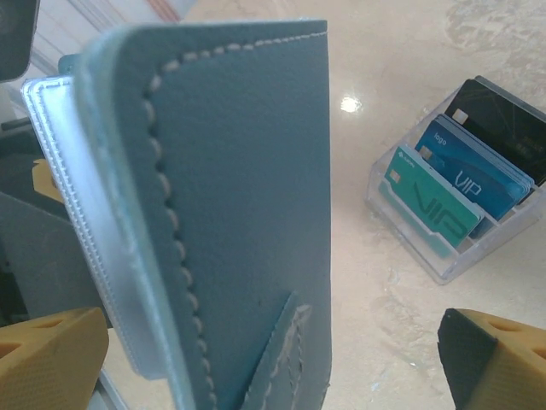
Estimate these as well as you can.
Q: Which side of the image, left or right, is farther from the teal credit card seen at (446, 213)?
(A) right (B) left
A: B
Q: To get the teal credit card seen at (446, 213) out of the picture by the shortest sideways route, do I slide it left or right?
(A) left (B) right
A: B
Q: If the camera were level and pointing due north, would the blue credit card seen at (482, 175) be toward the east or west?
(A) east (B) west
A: A
